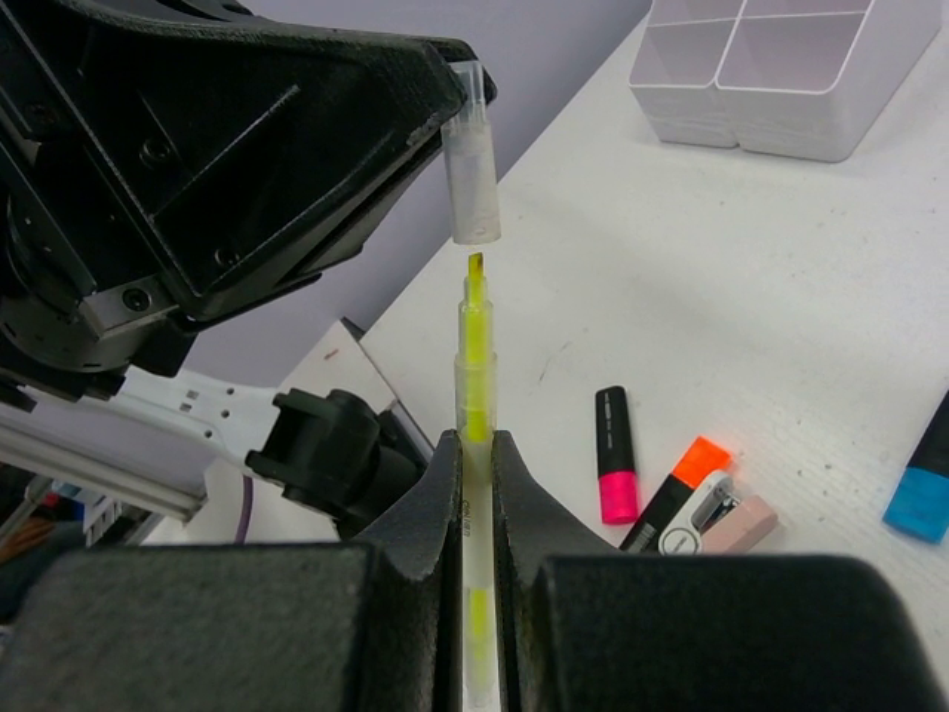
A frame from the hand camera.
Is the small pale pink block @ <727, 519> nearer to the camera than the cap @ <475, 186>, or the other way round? Pretty sure it's the cap.
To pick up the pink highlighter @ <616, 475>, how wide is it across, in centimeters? Best guess: 2.5 centimeters.
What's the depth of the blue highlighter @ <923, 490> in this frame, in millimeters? Maybe 297 millimeters.
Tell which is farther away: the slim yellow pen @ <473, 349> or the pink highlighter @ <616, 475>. It's the pink highlighter.
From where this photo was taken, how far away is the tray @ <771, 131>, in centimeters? The tray @ <771, 131> sits about 45.2 centimeters away.
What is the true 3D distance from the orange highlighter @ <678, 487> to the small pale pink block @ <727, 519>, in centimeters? Estimated: 4.1 centimeters.
